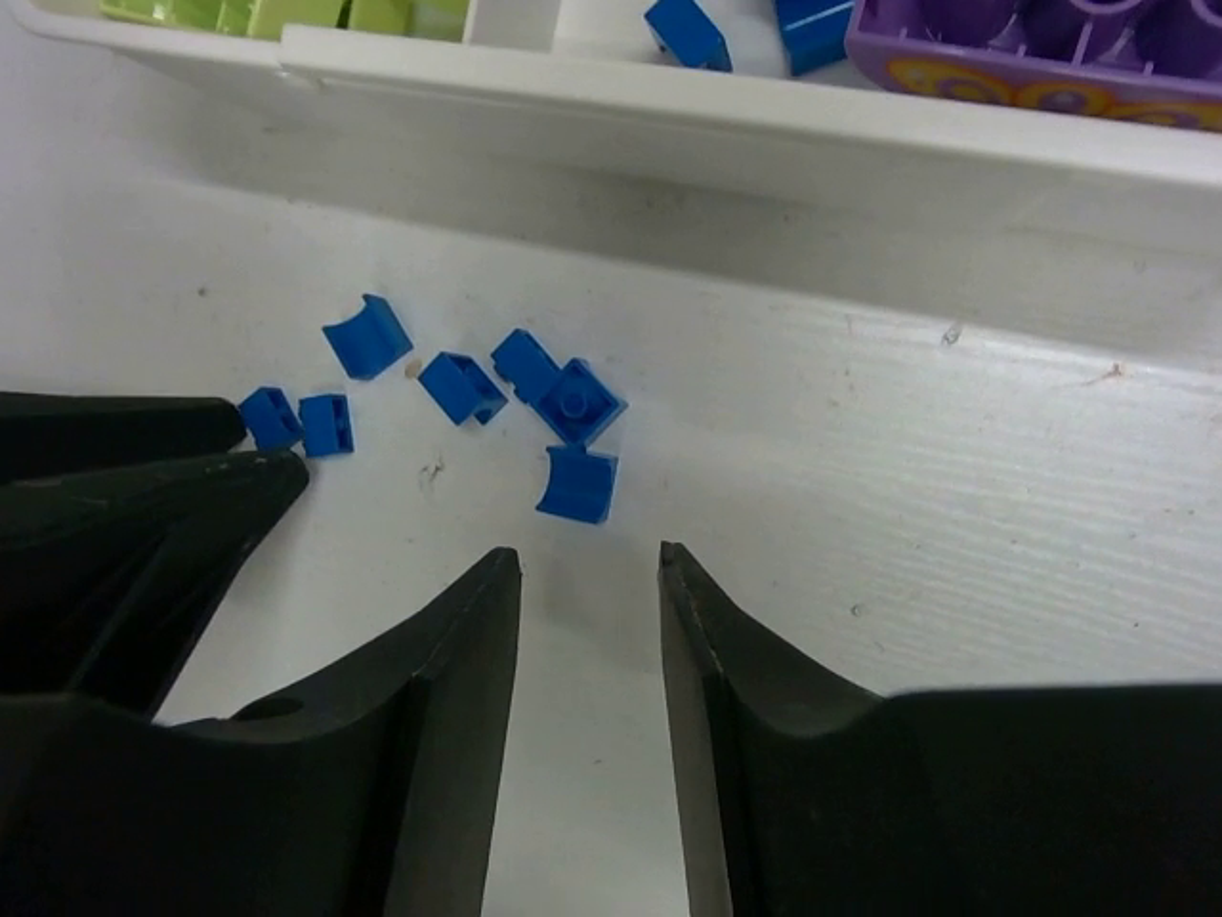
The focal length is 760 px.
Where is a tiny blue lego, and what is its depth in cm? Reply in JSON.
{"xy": [367, 342], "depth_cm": 19.3}
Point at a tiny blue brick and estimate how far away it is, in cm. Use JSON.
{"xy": [325, 415], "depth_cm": 19.7}
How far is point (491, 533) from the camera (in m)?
0.193
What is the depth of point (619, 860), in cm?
18.8
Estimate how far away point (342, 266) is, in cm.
20.0
